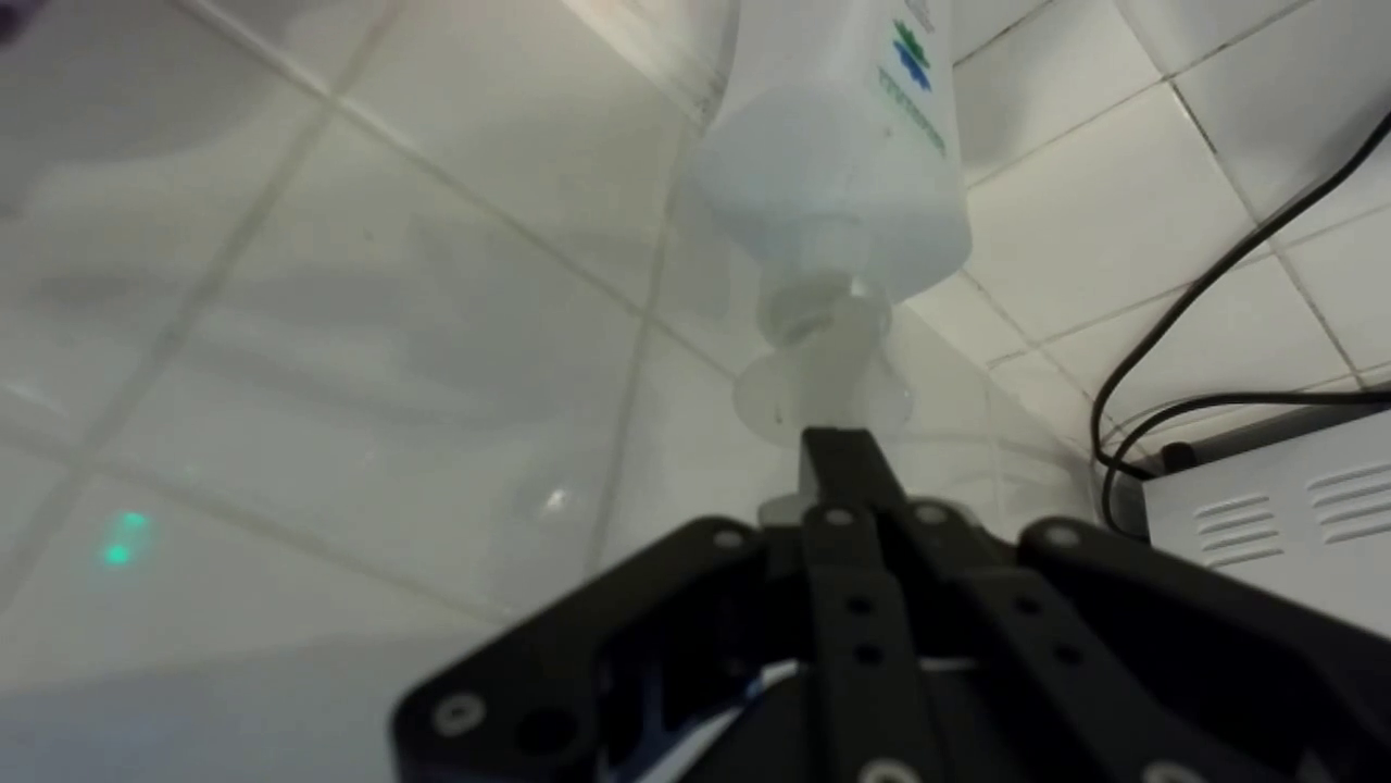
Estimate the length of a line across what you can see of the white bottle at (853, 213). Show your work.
Physical size ≈ 5.9 cm
Edges: (721, 225), (964, 204)
Size in pixels = sqrt((964 - 721)^2 + (225 - 204)^2) = 244 px
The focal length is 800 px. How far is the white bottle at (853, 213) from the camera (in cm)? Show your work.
Depth = focal length * physical size / size in pixels = 800 * 5.9 / 244 = 19.3 cm
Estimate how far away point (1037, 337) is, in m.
0.414
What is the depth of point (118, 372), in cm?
15.9
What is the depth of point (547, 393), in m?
0.228
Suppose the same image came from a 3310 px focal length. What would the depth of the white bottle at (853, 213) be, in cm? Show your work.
Depth = focal length * physical size / size in pixels = 3310 * 5.9 / 244 = 80.0 cm
